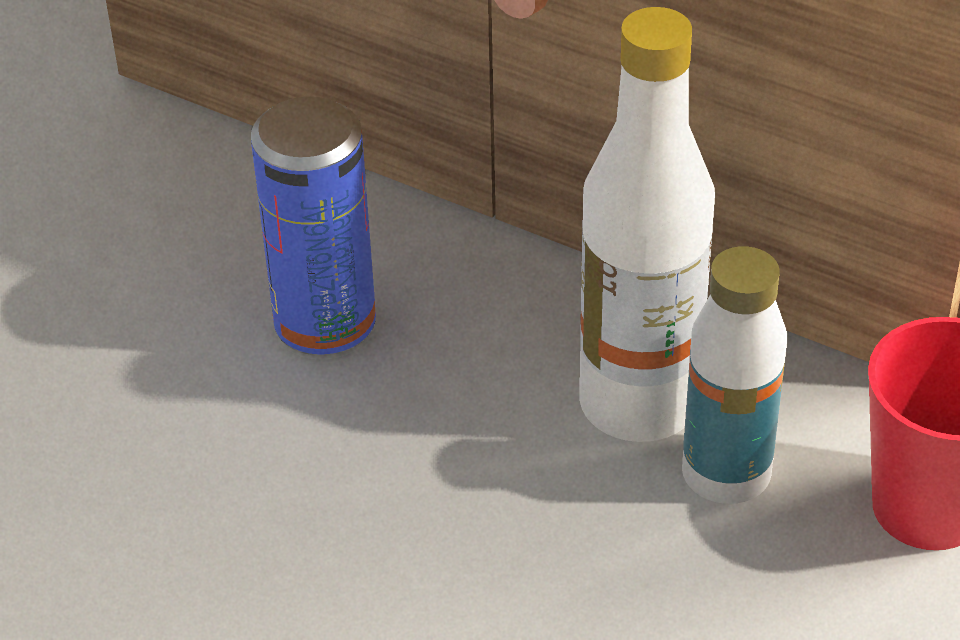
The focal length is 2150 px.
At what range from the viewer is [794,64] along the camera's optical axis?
992 millimetres

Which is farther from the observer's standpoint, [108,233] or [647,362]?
[108,233]

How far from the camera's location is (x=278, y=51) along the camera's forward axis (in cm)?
117.8

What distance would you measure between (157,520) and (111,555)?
29 mm

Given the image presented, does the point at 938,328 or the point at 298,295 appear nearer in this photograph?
the point at 938,328

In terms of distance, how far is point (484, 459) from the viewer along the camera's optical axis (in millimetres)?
1054

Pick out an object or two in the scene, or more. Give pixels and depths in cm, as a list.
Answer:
- bottle (645,240): 96.4 cm

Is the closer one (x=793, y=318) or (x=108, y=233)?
(x=793, y=318)

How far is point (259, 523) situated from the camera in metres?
1.028

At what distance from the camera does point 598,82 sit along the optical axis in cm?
106.5

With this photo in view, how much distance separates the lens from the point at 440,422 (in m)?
1.071

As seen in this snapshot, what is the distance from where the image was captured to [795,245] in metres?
1.065

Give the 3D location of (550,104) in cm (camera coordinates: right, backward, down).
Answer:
(3.6, -109.3, -10.9)

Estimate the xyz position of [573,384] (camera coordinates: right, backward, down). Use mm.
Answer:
(47, -1088, 33)

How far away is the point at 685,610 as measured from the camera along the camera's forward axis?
0.986 meters

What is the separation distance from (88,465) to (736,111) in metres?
0.359

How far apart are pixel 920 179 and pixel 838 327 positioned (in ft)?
0.379

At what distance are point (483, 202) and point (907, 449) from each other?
12.15 inches
